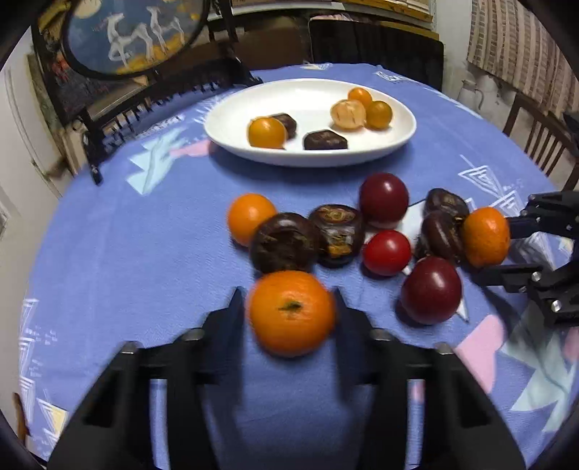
[request] Can you tell how far the white oval plate seen at (398, 143) is from the camera?
[reply] Roughly 16.5 centimetres from the viewpoint.
[request] So how far away from us is the black carved stand seen at (121, 108) in this picture?
[reply] The depth is 27.2 centimetres.
[request] Can you estimate how far the white oval plate seen at (398, 143) is from the black carved stand seen at (121, 108)?
[reply] I get 44.4 centimetres.
[request] Can you tell me which is farther away, the surface at (413, 334) or the surface at (220, 65)?
[reply] The surface at (220, 65), I'd say.
[request] If you measured from the camera, would the surface at (369, 371) or the orange seen at (291, 313) be closer?
[reply] Going with the surface at (369, 371).
